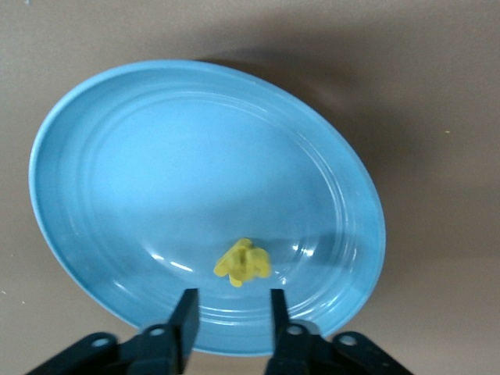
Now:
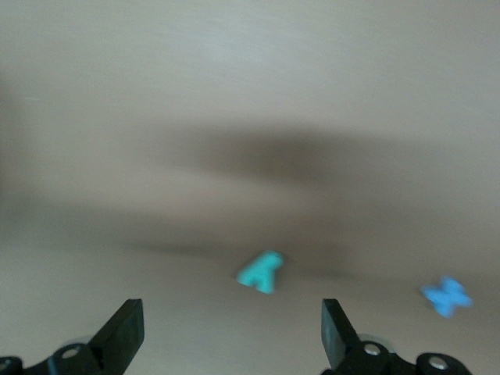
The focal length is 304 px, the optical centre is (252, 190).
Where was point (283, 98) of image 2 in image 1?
out of view
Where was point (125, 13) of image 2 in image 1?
out of view
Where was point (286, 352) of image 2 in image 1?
out of view
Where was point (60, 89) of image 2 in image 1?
[489, 103]
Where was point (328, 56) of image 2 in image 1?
out of view
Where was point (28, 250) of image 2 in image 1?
[404, 300]
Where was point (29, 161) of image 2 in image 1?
[421, 207]
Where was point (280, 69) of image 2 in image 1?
out of view
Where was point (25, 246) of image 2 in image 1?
[401, 297]
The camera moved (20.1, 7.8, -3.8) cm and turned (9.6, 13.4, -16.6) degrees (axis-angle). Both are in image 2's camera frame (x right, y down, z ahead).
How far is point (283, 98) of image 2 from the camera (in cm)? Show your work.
Same point in image 1: out of view, so can't triangulate
Estimated depth ~ 19.1 cm
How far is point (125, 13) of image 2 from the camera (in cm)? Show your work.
Same point in image 1: out of view, so can't triangulate
Estimated depth ~ 18.0 cm
